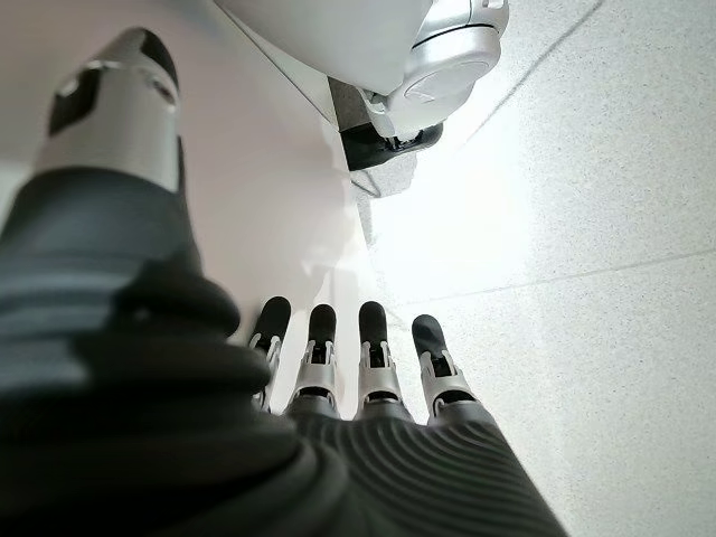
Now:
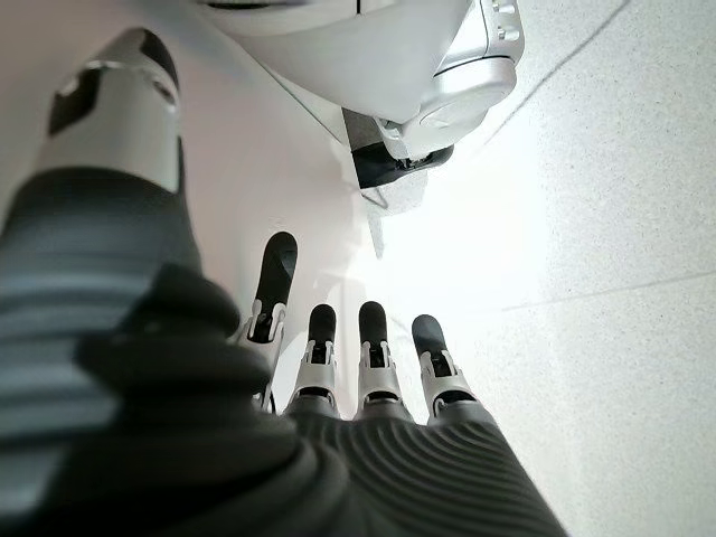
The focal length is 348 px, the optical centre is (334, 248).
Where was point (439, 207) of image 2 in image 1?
[428, 190]
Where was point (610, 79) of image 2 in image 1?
[598, 61]
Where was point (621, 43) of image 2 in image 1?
[610, 24]
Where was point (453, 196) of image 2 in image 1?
[442, 178]
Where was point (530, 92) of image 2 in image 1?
[521, 77]
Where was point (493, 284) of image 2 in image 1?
[480, 266]
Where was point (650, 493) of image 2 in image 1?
[629, 468]
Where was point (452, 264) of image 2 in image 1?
[440, 247]
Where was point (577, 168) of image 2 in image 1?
[565, 150]
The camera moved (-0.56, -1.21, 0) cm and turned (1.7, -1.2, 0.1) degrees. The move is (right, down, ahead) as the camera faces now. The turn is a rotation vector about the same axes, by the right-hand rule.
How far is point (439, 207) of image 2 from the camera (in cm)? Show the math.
Match in image 1: (428, 190)
Lens distortion: small
Without the rotation = (428, 190) rotated by (-1.7, 1.2, -0.1) degrees = (435, 200)
Disparity in y = 200 - 207 = -7 px, too small to triangulate
Depth ~ 57.9 cm
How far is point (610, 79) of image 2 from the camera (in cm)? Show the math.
Match in image 1: (598, 61)
Lens distortion: too large to triangulate
Depth ~ 52.3 cm
